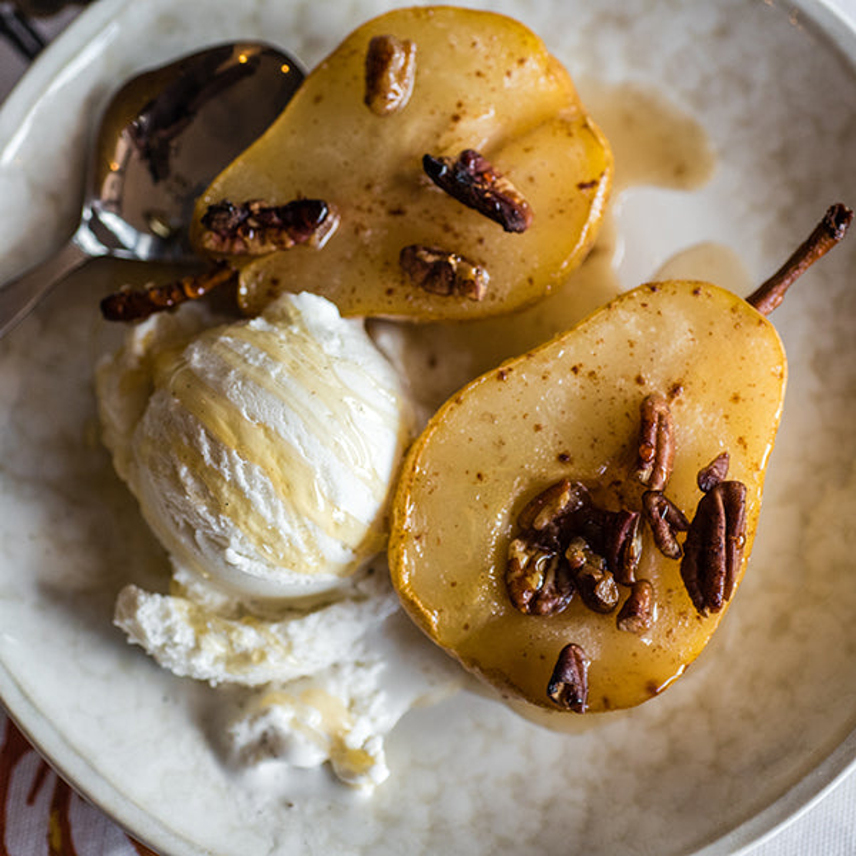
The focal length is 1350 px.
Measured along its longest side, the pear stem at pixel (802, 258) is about 2.7 cm.
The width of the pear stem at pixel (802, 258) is 0.4 cm.
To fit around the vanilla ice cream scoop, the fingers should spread 5.7 cm.
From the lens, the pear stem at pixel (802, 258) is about 26.4 cm away.
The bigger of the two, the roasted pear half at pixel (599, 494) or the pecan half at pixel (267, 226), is the roasted pear half.
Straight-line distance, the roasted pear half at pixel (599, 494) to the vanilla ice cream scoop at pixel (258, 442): 6.5 cm.
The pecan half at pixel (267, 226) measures 1.0 cm across.
